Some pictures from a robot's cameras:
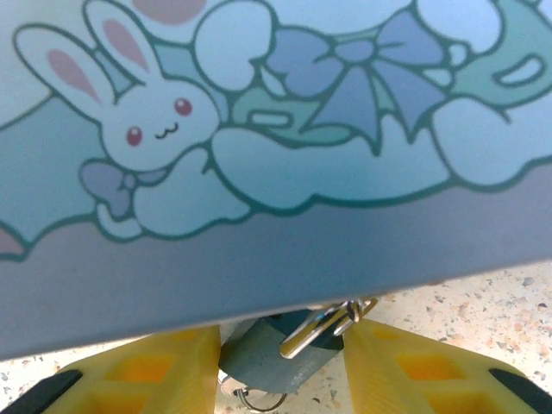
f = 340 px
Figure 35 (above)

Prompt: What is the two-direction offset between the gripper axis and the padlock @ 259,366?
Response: 6 mm left, 1 mm down.

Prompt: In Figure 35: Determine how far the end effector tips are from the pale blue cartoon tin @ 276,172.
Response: Approx. 69 mm.

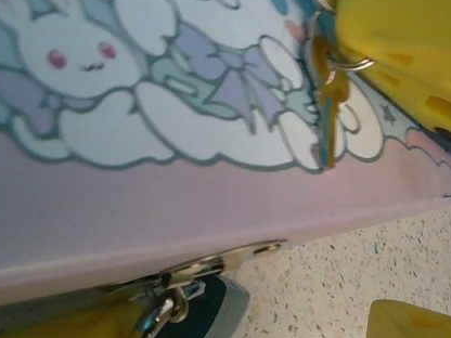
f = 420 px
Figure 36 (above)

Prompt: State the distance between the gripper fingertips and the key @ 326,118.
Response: Approx. 48 mm.

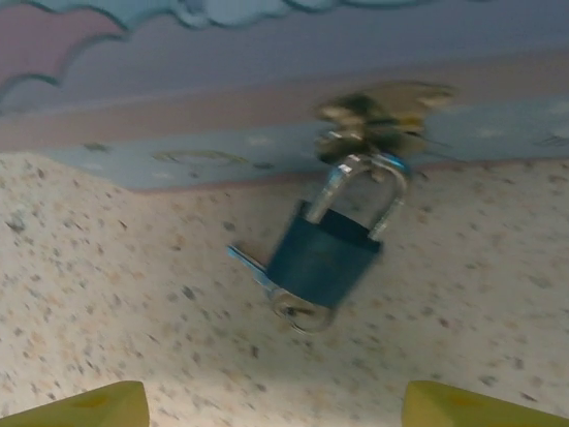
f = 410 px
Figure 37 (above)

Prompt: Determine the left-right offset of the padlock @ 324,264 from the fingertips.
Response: 13 mm right.

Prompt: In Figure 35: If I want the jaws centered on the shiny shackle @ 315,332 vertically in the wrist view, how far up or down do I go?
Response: 14 mm up.

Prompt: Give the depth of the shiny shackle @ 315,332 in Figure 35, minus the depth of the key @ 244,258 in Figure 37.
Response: -57 mm.

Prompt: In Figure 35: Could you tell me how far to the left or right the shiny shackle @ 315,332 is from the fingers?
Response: 7 mm right.

